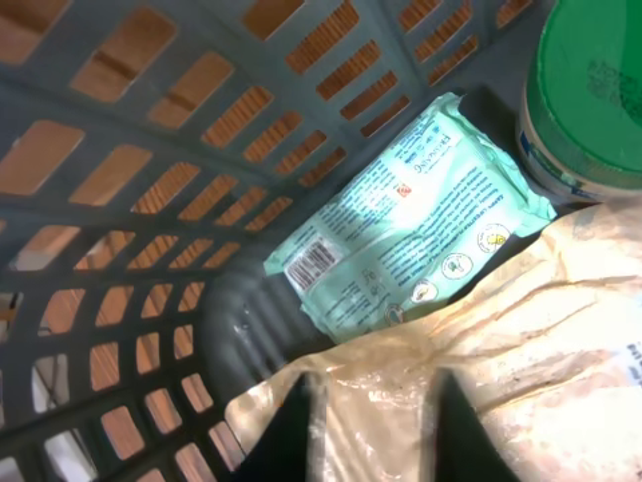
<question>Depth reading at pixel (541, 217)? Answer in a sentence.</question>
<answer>Pixel (541, 217) appears at a camera distance of 16.7 centimeters.</answer>
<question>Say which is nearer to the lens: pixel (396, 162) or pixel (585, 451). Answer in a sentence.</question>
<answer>Of pixel (396, 162) and pixel (585, 451), the camera is closer to pixel (585, 451).</answer>
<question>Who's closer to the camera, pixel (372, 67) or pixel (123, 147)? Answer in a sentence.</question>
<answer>Of pixel (372, 67) and pixel (123, 147), the lower depth value goes to pixel (123, 147).</answer>
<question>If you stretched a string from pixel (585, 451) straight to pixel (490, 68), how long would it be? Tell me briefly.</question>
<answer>Straight-line distance, pixel (585, 451) to pixel (490, 68): 15.9 centimeters.</answer>
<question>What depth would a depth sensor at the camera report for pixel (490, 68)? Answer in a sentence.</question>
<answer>The estimated depth of pixel (490, 68) from the camera is 19.0 centimeters.</answer>
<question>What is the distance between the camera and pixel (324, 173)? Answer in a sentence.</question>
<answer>From the viewpoint of this photo, pixel (324, 173) is 20.7 centimeters away.</answer>
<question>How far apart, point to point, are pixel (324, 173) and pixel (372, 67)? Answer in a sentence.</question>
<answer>The real-world distance between pixel (324, 173) and pixel (372, 67) is approximately 6.1 centimeters.</answer>
